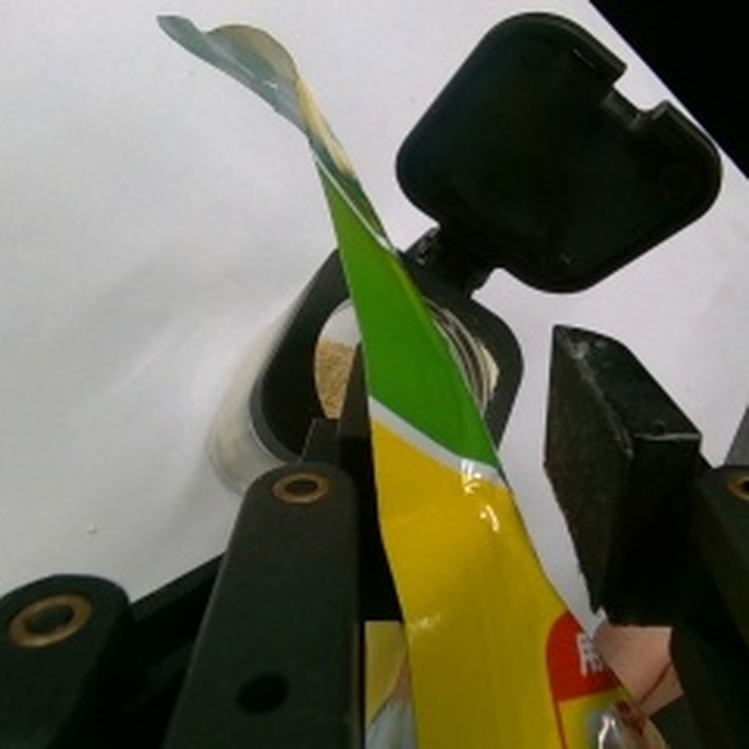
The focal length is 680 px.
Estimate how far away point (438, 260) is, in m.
0.218
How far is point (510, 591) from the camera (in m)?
0.081
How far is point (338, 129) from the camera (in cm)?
31.4
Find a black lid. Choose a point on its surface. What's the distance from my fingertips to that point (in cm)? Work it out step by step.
Where the fingertips would meet: at (478, 386), depth ≈ 11.2 cm
Black lid: at (557, 179), depth ≈ 18.4 cm
Forward = object depth - fingertip depth = 18.4 - 11.2 = 7.2 cm
Right of the fingertips ≈ 2.8 cm
Down from the fingertips ≈ -5.5 cm
Total distance = √(forward² + right² + down²) = √(7.2² + 2.8² + (-5.5)²) = 9.5 cm
